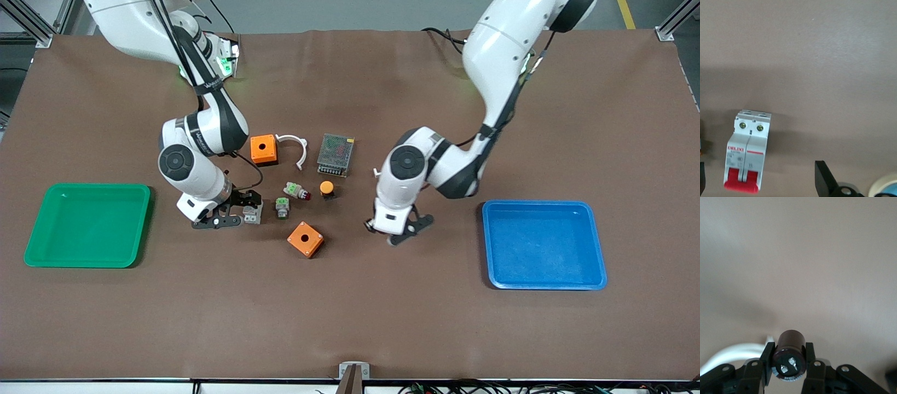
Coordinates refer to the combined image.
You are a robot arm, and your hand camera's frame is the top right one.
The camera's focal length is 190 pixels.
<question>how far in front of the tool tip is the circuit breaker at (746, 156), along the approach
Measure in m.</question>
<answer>0.01</answer>
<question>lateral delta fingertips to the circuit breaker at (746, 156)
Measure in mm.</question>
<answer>left by 13</answer>
